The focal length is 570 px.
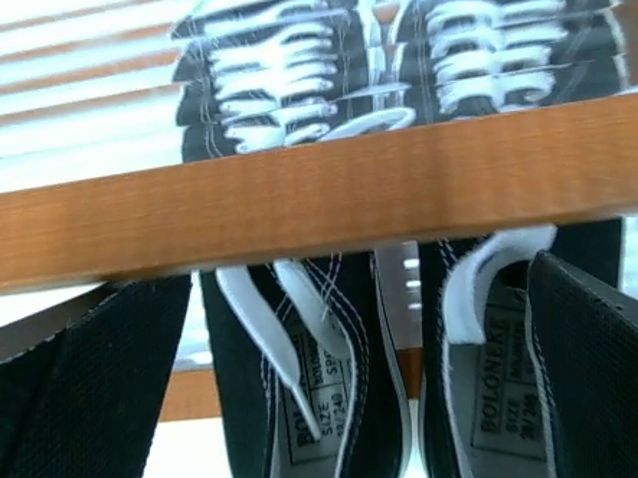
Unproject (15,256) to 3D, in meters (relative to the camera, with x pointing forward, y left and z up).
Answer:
(0.120, 0.062, -0.003)

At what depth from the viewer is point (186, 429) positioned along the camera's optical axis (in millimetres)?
267

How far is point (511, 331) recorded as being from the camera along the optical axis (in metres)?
0.17

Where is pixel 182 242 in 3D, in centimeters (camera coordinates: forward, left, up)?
(11.0, 2.6, 0.0)

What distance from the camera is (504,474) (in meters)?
0.16

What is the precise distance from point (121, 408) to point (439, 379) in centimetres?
8.5

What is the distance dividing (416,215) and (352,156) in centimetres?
1.6

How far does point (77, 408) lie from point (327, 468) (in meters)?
0.09

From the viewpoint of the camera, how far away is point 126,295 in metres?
0.12

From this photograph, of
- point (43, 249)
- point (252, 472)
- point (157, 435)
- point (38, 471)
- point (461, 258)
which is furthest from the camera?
point (157, 435)

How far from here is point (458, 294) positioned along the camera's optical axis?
15.2 cm

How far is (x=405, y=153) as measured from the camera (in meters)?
0.10

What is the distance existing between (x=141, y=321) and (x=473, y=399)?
0.314 feet

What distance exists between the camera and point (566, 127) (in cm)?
10.0

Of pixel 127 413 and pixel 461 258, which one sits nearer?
pixel 127 413

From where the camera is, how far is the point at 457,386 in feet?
0.53

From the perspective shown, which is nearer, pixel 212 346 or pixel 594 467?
pixel 594 467

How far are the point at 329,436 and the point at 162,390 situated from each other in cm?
5.5

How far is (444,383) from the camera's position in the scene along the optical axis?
0.520ft

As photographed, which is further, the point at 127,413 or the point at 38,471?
the point at 127,413

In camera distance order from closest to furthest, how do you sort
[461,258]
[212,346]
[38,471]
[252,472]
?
[38,471]
[461,258]
[252,472]
[212,346]

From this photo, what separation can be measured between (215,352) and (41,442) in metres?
0.11

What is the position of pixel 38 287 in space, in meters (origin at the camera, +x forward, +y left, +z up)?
(0.120, 0.057, -0.010)
